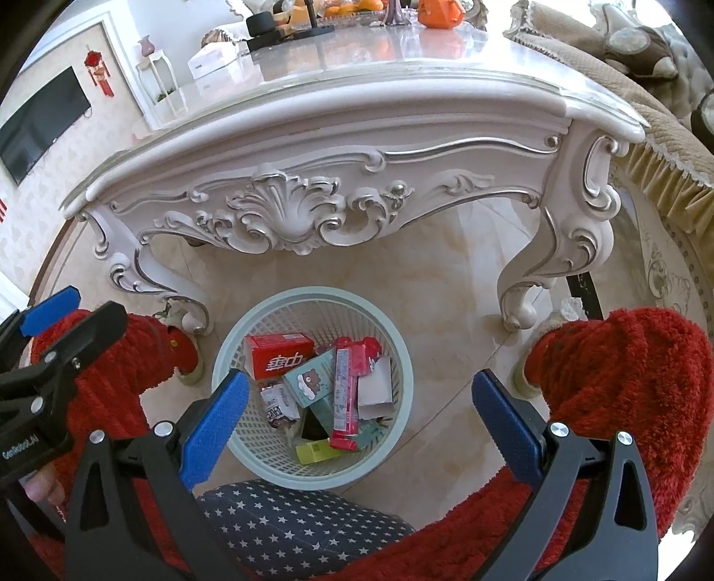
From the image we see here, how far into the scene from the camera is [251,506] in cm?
19.7

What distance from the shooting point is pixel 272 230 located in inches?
11.88

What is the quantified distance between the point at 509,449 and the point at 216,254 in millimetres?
857

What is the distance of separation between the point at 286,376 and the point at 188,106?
32.8 cm

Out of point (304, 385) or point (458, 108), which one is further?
point (304, 385)

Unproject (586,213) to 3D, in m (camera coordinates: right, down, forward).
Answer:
(0.256, -0.091, 0.224)

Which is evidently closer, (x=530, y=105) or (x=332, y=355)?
(x=530, y=105)

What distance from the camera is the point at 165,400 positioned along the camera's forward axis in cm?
55.0

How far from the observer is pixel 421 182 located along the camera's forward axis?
25.8cm

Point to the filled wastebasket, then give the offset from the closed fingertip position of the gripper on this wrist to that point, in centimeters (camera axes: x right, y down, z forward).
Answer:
(232, 344), offset (-17.6, 3.3, 21.0)

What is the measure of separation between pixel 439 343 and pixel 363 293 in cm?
20.1

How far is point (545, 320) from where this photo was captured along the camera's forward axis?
1.573ft

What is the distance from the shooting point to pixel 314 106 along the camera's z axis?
0.500 feet

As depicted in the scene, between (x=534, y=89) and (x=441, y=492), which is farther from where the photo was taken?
(x=441, y=492)

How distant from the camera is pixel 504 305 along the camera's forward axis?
47.7cm

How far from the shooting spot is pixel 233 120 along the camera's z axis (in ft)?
0.51

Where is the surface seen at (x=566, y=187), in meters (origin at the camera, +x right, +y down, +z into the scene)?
(0.225, -0.117, 0.222)

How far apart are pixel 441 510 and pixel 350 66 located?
0.64 meters
